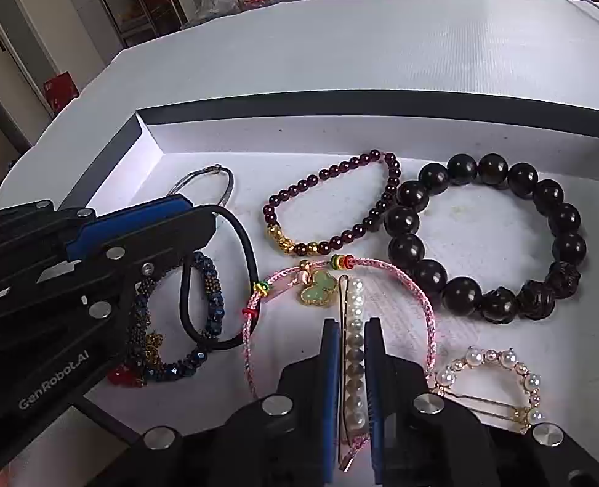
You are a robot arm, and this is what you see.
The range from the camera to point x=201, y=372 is 14.8 centimeters.
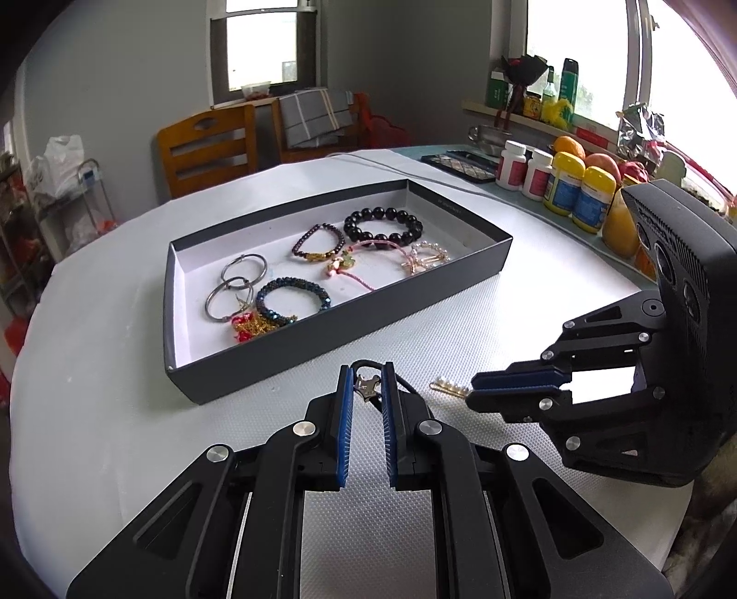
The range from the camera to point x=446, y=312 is 22.3 centimeters.
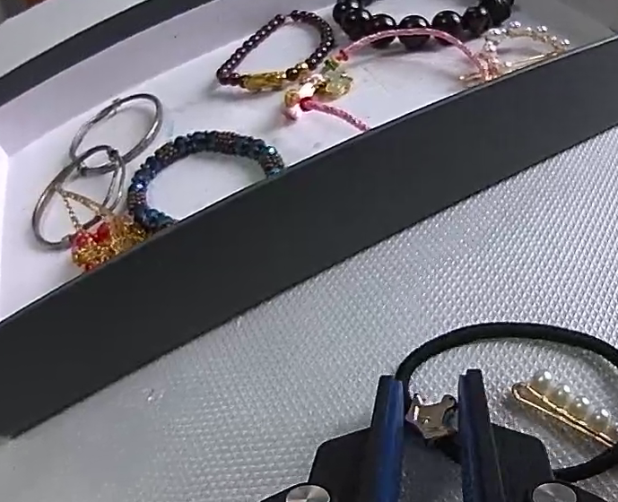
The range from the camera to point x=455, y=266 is 15.1 centimeters.
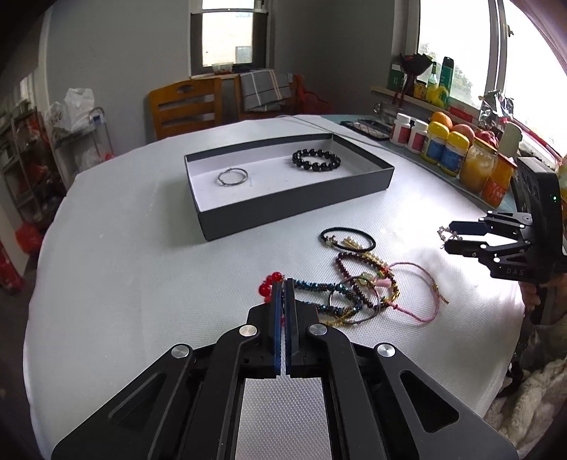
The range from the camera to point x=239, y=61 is 105.9 centimeters.
